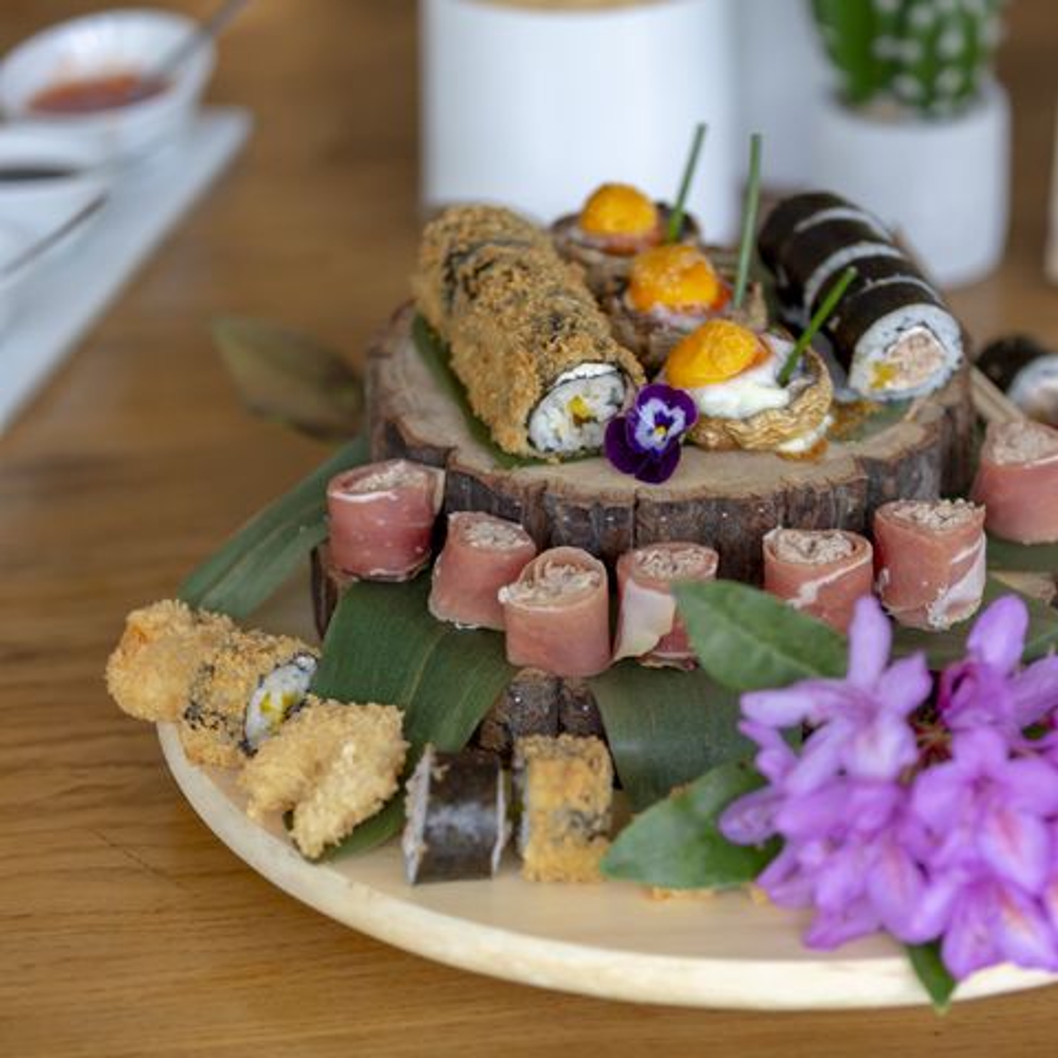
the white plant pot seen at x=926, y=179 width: 10cm
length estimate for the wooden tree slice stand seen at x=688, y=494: 19cm
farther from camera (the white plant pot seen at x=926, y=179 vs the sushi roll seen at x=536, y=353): the white plant pot
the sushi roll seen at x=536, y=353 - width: 5cm
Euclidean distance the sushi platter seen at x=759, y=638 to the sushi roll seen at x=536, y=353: 16cm
